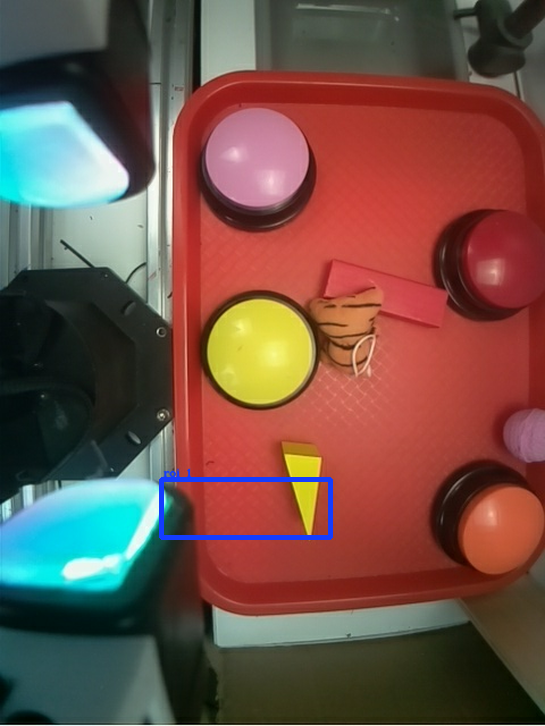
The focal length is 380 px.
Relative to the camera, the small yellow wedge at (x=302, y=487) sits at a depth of 10.1 inches.
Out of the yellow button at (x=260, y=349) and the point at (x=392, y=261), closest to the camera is the yellow button at (x=260, y=349).
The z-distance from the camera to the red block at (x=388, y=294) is 10.8 inches.
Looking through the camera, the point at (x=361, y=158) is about 11.3 inches away.
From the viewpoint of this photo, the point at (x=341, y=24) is 11.3 inches away.
